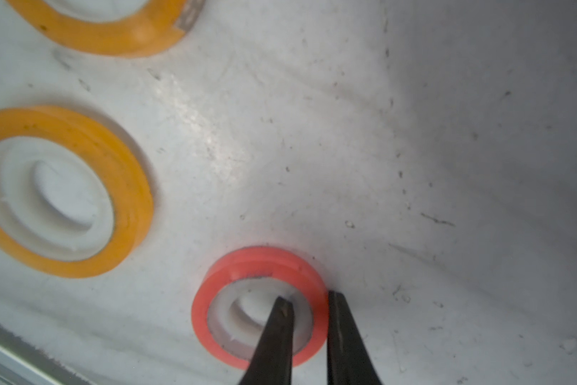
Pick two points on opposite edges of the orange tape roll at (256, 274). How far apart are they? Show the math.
Physical size: about 5.1 cm
Edges: (191, 310), (328, 304)
Size in the image = sqrt((328 - 191)^2 + (310 - 304)^2) = 137 px
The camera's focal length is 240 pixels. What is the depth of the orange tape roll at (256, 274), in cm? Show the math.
Depth = focal length * physical size / size in the image = 240 * 5.1 / 137 = 8.9 cm
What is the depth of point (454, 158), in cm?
7.7
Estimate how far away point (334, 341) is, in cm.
7.1
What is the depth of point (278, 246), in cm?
8.7
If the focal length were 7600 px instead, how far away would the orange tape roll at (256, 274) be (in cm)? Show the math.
Depth = focal length * physical size / size in the image = 7600 * 5.1 / 137 = 282.9 cm
